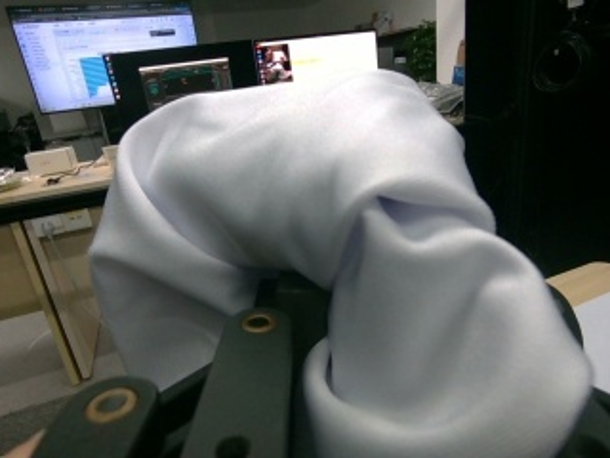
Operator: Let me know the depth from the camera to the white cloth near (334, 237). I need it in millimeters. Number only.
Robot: 74
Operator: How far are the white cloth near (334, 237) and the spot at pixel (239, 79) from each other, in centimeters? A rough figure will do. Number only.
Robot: 190
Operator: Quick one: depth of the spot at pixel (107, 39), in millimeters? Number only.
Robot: 3877
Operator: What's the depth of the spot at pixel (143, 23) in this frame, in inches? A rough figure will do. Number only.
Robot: 155
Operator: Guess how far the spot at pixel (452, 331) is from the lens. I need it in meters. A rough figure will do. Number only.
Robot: 0.06
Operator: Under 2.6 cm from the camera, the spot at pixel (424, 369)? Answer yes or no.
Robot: No
